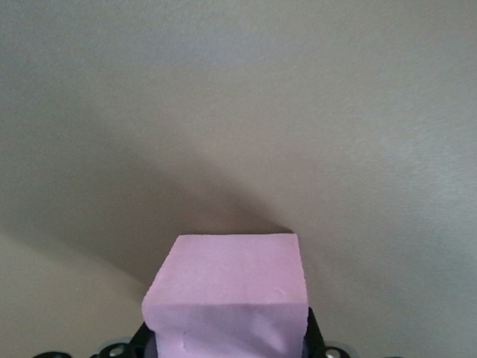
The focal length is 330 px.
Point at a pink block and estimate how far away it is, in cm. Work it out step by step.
Pixel: (226, 301)
Endpoints: (145, 320), (306, 320)
Span in pixels = 306 - 145 = 161 px
Physical span ≈ 6.2 cm
Distance = focal length × physical span / span in pixels = 330 × 6.2 / 161 = 12.7 cm
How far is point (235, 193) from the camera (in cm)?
16.8
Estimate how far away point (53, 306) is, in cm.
19.7
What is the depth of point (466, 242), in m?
0.172
